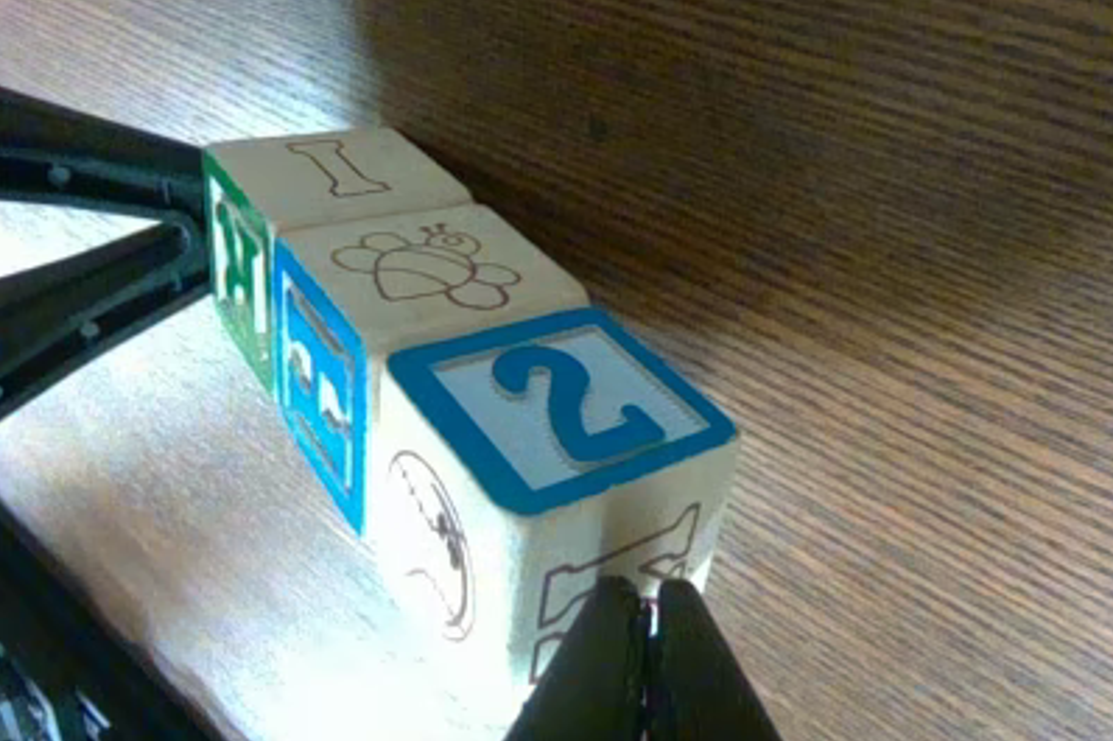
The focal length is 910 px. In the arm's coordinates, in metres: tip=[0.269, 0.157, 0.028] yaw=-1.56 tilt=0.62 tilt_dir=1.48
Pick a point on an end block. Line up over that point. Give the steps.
End block: pixel (563, 420)
Where the gripper would land: (801, 463)
Error right in the picture ≈ -0.011 m
Error up in the picture ≈ 0.018 m
Picture right, in the arm's axes = (cos(yaw), sin(yaw)) = (cos(-1.56), sin(-1.56)) = (0.011, -1.000)
Picture up, in the arm's axes = (-sin(yaw), cos(yaw)) = (1.000, 0.011)
Move = error right · picture right + error up · picture up = -0.011 · (0.011, -1.000) + 0.018 · (1.000, 0.011) = (0.018, 0.011) m
Goal = tip + move = (0.269, 0.157) + (0.018, 0.011) = (0.287, 0.168) m
Length of the move = √(0.018² + 0.011²) = 0.021 m
Lined up to begin with (within 0.02 m)? 0.021 ≥ 0.02, so no
